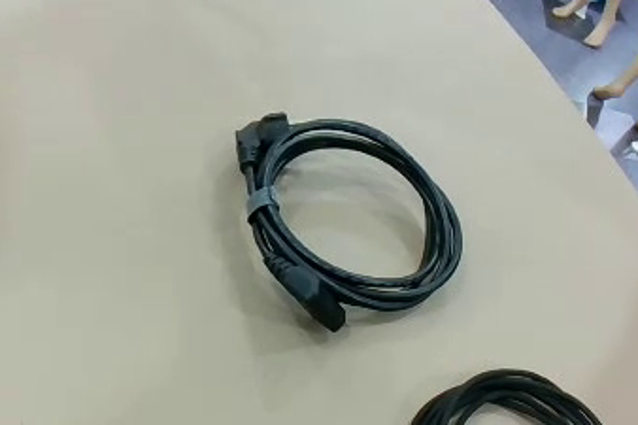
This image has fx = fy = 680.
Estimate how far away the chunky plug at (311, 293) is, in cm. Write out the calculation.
True span ≈ 5.7 cm
Opposite edges: (276, 255), (341, 325)
Span in pixels = √((341 - 276)² + (325 - 255)²) = 96 px
Depth = focal length · true span / span in pixels = 680 · 5.7 / 96 = 40.4 cm
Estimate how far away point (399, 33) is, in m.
0.645
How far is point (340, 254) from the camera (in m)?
0.454
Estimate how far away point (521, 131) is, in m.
0.594
